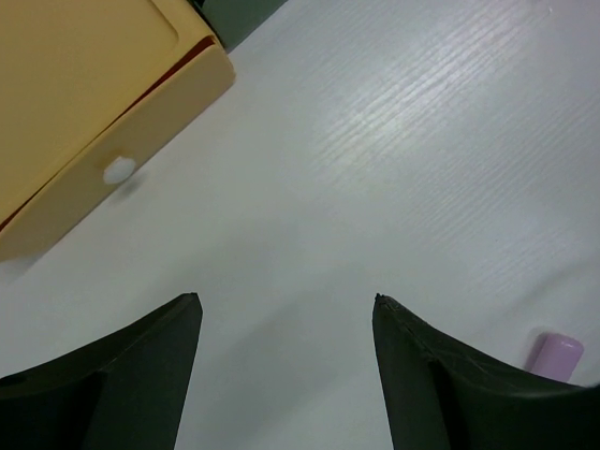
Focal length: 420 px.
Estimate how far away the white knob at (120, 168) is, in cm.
25.0
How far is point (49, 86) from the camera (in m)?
0.213
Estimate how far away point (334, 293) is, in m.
0.296
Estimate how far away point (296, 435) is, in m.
0.312
